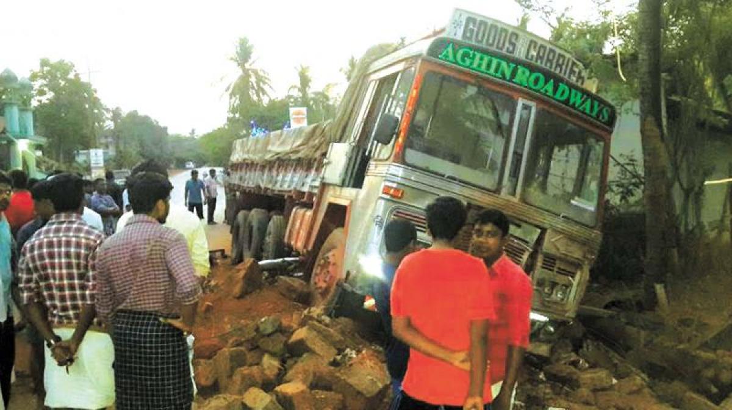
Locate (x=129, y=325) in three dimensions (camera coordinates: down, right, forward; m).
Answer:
(0.52, -1.02, 2.89)

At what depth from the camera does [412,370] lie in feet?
8.69

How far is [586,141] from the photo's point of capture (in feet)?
19.9

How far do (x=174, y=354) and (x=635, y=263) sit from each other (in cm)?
936

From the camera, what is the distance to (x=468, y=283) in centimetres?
247

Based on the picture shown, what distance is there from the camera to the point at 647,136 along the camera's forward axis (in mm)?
7273

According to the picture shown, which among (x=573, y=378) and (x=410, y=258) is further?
(x=573, y=378)

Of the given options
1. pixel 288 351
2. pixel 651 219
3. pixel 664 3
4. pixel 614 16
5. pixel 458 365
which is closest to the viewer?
pixel 458 365

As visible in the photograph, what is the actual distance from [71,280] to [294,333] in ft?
7.92

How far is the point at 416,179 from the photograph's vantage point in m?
5.44

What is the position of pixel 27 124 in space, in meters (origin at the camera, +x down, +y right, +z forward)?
(-3.75, -15.82, 31.20)

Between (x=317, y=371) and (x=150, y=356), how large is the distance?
6.19 ft

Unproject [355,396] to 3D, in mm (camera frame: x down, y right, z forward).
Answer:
(1272, -71, 4430)

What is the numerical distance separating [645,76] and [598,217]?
2.13m

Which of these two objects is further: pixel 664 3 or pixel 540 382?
pixel 664 3

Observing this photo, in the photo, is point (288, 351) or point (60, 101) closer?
point (288, 351)

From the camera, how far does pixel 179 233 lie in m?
2.92

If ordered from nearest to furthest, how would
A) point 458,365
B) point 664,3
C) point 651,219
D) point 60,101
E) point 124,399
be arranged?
point 458,365, point 124,399, point 651,219, point 664,3, point 60,101

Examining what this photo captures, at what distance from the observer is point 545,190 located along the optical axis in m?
5.88

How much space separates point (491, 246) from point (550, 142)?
3.01m

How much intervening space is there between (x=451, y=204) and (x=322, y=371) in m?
2.38

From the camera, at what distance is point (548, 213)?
5812mm

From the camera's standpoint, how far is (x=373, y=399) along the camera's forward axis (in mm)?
4406
